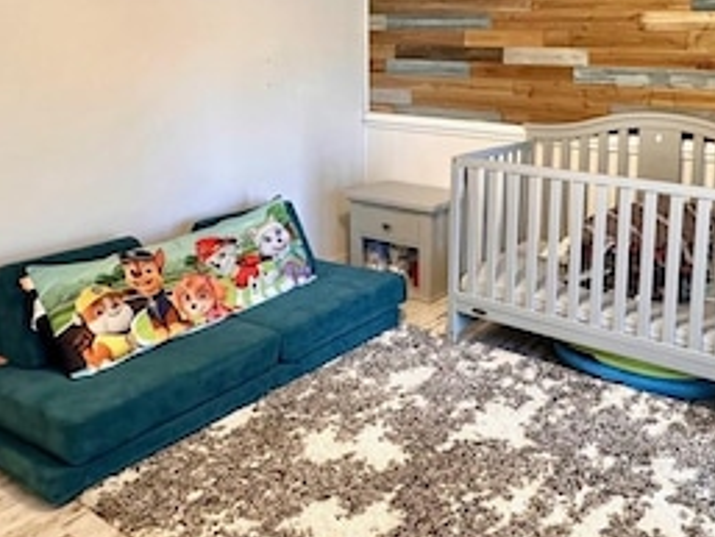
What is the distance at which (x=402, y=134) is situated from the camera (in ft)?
14.0

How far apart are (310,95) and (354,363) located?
160 cm

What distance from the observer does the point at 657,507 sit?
2237 millimetres

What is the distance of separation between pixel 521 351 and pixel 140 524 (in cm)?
166

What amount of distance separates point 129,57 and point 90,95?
0.24 m

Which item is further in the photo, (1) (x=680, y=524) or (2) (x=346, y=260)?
(2) (x=346, y=260)

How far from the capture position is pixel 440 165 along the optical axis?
13.6 ft

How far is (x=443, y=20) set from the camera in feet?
12.7

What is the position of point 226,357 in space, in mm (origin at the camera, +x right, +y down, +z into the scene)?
(-447, 283, 2800)

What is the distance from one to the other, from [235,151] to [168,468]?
1.67 metres

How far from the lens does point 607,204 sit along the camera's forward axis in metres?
2.81

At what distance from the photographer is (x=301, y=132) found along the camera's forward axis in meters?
4.04

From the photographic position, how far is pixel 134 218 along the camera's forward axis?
340 cm

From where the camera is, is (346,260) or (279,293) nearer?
(279,293)

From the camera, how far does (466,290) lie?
330 cm

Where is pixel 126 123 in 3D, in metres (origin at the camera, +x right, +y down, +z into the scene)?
(-0.98, -0.66, 3.24)

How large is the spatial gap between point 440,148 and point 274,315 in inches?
61.6

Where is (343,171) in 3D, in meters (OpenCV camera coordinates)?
(-0.06, -0.62, 4.38)

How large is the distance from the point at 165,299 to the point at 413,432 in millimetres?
1065

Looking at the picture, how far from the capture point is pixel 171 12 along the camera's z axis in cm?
325

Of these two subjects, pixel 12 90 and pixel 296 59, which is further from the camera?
pixel 296 59

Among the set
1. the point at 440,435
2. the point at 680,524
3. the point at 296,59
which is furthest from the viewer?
the point at 296,59

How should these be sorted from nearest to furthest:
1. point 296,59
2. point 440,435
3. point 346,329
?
1. point 440,435
2. point 346,329
3. point 296,59
